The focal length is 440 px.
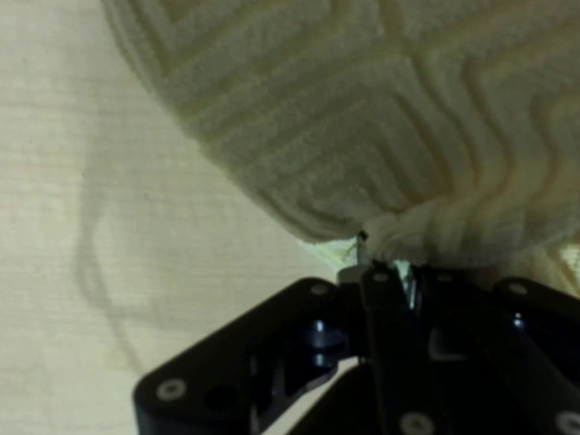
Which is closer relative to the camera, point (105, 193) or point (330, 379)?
point (330, 379)

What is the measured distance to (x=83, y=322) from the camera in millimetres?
231

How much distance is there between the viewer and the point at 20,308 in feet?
0.77

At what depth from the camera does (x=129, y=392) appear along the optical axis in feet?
0.81

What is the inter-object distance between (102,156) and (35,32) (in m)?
0.05

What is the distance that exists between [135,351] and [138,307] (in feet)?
0.10

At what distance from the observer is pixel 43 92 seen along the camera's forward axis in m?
0.18

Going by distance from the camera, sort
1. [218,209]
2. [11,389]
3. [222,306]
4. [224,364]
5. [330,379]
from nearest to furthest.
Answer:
[224,364]
[330,379]
[218,209]
[222,306]
[11,389]

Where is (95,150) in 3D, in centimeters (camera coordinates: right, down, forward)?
(-8.1, -2.8, 18.8)

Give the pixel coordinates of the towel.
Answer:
(379,109)

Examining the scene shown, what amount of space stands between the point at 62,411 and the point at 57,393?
1.4 centimetres

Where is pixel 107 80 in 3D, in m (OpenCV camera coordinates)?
(-0.070, -0.053, 0.174)

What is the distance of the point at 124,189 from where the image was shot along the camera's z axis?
193mm

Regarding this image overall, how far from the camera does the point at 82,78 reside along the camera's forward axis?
0.18 metres

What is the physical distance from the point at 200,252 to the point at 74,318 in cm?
8.5

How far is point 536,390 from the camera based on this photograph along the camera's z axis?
7.3cm

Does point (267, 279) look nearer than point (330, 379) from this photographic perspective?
No

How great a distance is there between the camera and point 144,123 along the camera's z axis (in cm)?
17.8
